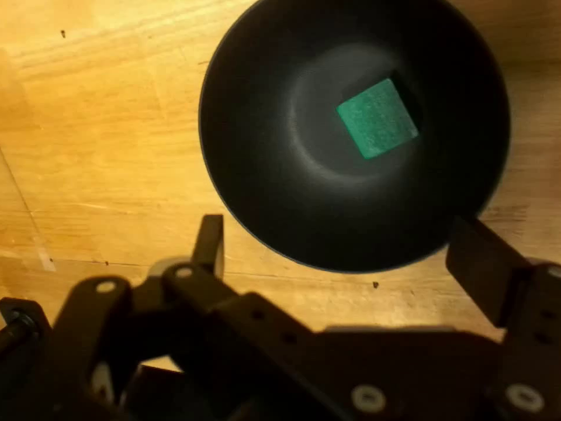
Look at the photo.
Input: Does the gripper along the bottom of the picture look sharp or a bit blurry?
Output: A bit blurry
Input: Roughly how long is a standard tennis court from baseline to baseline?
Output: A standard tennis court is about 23.8 metres (78 feet) long.
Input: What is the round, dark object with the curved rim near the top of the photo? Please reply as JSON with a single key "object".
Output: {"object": "bowl"}
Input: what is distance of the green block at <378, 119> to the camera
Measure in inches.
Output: 11.1
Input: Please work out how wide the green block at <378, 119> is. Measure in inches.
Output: 1.7
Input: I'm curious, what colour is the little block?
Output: Green
